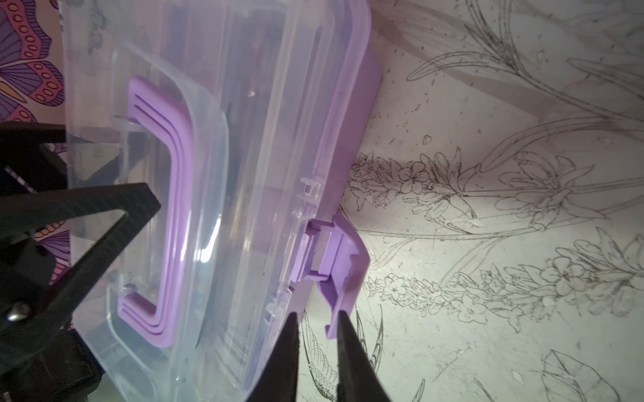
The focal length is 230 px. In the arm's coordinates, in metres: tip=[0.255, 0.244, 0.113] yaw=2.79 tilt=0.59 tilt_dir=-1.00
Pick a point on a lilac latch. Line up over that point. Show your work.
Lilac latch: at (335, 257)
Going straight down, the gripper lands at: (346, 289)
Offset right in the picture ≈ -0.011 m
Offset up in the picture ≈ 0.011 m
Picture right, in the arm's axes = (cos(yaw), sin(yaw)) = (cos(2.79), sin(2.79)) = (-0.939, 0.344)
Picture up, in the arm's axes = (-sin(yaw), cos(yaw)) = (-0.344, -0.939)
Move = offset right * picture right + offset up * picture up = -0.011 * (-0.939, 0.344) + 0.011 * (-0.344, -0.939) = (0.007, -0.014) m
New position = tip + move = (0.255, 0.244) + (0.007, -0.014) = (0.262, 0.230) m
Distance to move = sqrt(0.007^2 + (-0.014)^2) = 0.016 m
Lined up to begin with (within 0.02 m)? 0.016 < 0.02, so yes
